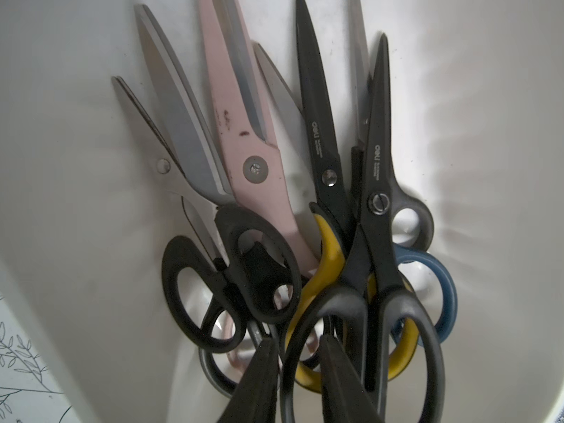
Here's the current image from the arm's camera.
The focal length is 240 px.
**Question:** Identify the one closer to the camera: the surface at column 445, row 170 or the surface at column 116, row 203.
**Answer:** The surface at column 116, row 203.

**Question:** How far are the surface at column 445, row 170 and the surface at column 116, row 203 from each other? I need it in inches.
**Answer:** 6 in.

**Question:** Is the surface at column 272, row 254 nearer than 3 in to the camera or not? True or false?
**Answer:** False.

